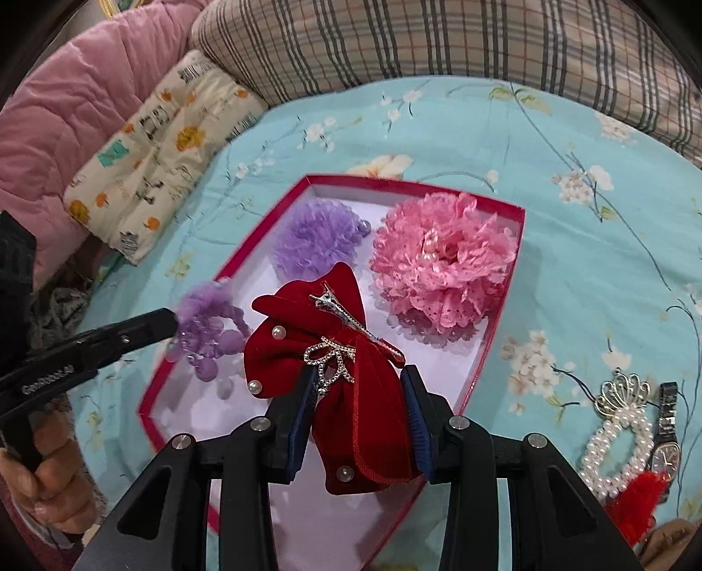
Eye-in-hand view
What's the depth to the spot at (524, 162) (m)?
0.202 metres

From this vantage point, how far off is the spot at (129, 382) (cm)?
22.1 centimetres

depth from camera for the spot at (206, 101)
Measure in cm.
39.8 centimetres

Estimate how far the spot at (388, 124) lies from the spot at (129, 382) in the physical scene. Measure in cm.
43.1 centimetres

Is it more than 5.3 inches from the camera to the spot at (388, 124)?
Yes

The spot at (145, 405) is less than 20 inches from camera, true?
Yes

